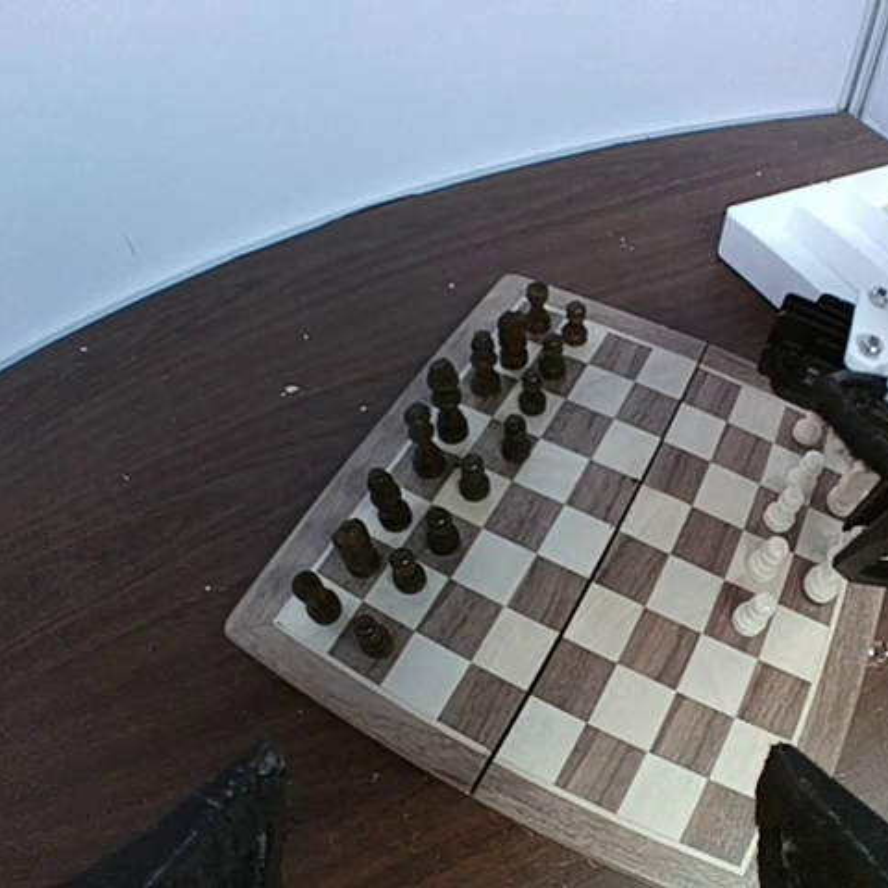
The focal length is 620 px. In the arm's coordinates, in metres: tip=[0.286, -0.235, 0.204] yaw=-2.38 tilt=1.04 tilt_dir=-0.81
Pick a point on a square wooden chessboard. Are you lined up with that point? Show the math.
Square wooden chessboard: at (568, 676)
Spot straight below the gripper: (523, 823)
Error right in the picture ~ 0.020 m
Error up in the picture ~ 0.066 m
Picture right, in the arm's axes = (cos(yaw), sin(yaw)) = (cos(-2.38), sin(-2.38)) = (-0.724, -0.690)
Picture up, in the arm's axes = (-sin(yaw), cos(yaw)) = (0.690, -0.724)
Move = error right * picture right + error up * picture up = 0.020 * (-0.724, -0.690) + 0.066 * (0.690, -0.724) = (0.031, -0.062) m
New position = tip + move = (0.286, -0.235) + (0.031, -0.062) = (0.317, -0.297) m
Distance to move = sqrt(0.031**2 + (-0.062)**2) = 0.069 m
Lined up (within 0.02 m)? 0.069 >= 0.02, so no
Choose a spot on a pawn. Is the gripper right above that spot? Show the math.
Pawn: at (409, 574)
Spot straight below the gripper: (523, 823)
Error right in the picture ~ -0.052 m
Error up in the picture ~ 0.106 m
Picture right, in the arm's axes = (cos(yaw), sin(yaw)) = (cos(-2.38), sin(-2.38)) = (-0.724, -0.690)
Picture up, in the arm's axes = (-sin(yaw), cos(yaw)) = (0.690, -0.724)
Move = error right * picture right + error up * picture up = -0.052 * (-0.724, -0.690) + 0.106 * (0.690, -0.724) = (0.111, -0.041) m
New position = tip + move = (0.286, -0.235) + (0.111, -0.041) = (0.397, -0.276) m
Distance to move = sqrt(0.111**2 + (-0.041)**2) = 0.118 m
Lined up (within 0.02 m)? 0.118 >= 0.02, so no
